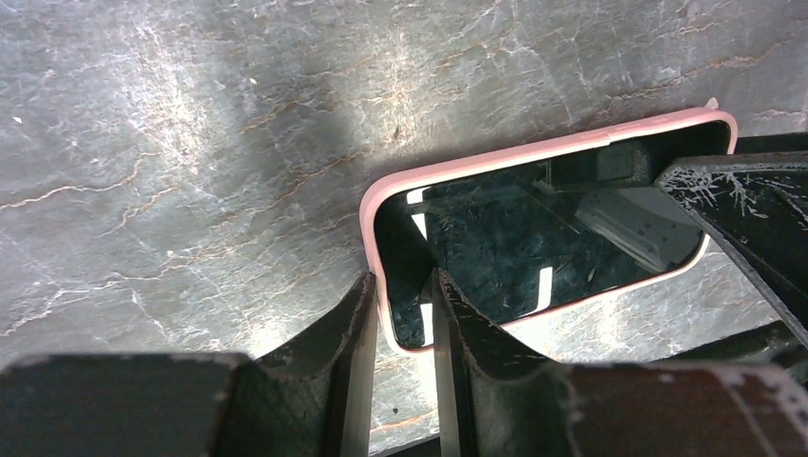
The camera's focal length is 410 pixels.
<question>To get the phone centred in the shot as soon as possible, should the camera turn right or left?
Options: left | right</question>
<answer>right</answer>
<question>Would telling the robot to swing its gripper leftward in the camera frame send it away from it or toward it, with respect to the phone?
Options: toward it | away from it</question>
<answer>away from it</answer>
